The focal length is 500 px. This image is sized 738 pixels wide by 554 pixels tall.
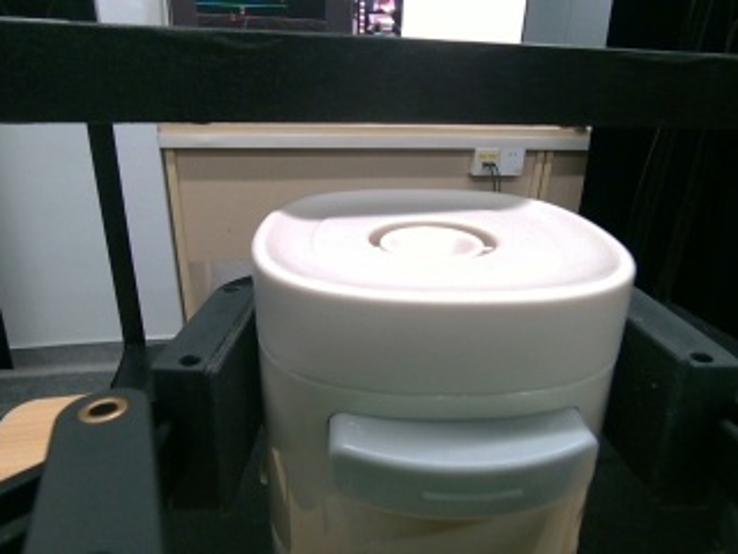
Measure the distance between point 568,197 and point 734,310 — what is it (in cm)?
63.0

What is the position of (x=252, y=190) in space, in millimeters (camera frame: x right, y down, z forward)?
(-361, -268, 1552)

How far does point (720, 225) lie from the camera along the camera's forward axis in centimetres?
141.9

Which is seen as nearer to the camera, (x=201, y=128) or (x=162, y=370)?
(x=162, y=370)

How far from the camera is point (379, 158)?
1.601m

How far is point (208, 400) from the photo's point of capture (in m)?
0.070

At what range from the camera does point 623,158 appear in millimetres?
1472

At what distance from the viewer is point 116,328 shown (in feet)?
5.181

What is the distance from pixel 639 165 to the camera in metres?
1.473

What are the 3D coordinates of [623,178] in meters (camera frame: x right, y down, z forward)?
(0.764, -0.294, 1.494)

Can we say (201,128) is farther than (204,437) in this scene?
Yes

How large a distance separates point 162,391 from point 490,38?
6.601 ft

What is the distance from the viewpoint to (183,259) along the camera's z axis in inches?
62.21

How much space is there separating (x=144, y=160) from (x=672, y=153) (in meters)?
1.482

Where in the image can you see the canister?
[441,347]

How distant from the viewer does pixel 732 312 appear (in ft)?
4.626

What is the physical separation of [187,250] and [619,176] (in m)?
1.342
